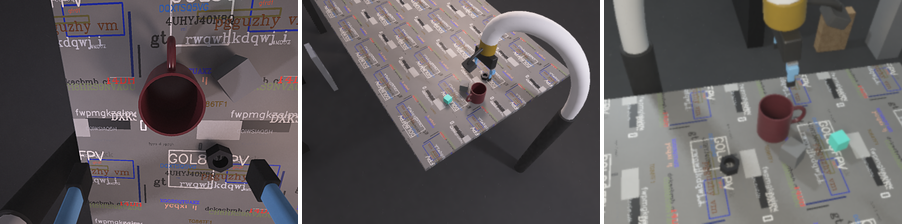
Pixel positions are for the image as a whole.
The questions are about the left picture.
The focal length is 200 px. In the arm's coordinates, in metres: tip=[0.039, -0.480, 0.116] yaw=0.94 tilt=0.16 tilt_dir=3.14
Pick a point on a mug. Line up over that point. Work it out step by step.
Mug: pixel (171, 97)
Spot straight below the gripper: (168, 85)
Offset right in the picture ≈ 0.006 m
Offset up in the picture ≈ -0.018 m
Picture right, in the arm's axes = (cos(yaw), sin(yaw)) = (cos(0.94), sin(0.94)) = (0.590, 0.808)
Picture up, in the arm's axes = (-sin(yaw), cos(yaw)) = (-0.808, 0.590)
Move = offset right * picture right + offset up * picture up = 0.006 * (0.590, 0.808) + (-0.018) * (-0.808, 0.590) = (0.018, -0.006) m
Target = tip + move = (0.039, -0.480) + (0.018, -0.006) = (0.057, -0.486) m
Length of the move = sqrt(0.018^2 + (-0.006)^2) = 0.019 m
Lined up to begin with (within 0.02 m)? 0.019 < 0.02, so yes
